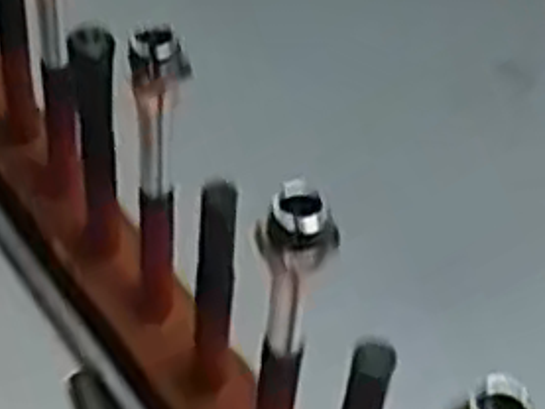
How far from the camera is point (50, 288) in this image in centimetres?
60.8

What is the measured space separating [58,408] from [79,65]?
0.17 meters

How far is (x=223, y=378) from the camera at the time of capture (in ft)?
1.73

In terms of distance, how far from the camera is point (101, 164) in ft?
1.92

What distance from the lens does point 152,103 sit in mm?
461

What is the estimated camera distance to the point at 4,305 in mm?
599

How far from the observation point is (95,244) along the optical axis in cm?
60.2

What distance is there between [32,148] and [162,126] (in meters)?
0.21

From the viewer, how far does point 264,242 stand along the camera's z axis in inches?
15.90

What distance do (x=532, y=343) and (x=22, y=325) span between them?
310 millimetres

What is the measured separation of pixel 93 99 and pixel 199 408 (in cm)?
16.0

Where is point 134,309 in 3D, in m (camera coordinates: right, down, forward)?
(-0.070, 0.053, 0.572)

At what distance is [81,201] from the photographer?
2.007 feet

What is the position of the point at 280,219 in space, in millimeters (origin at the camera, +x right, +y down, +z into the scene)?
(3, 5, 395)

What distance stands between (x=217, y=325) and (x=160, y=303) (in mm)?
67

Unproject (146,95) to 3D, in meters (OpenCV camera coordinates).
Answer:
(-0.050, -0.044, 0.458)

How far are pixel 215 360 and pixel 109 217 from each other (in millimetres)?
116

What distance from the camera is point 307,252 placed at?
1.312ft

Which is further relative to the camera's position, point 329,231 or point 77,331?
point 77,331
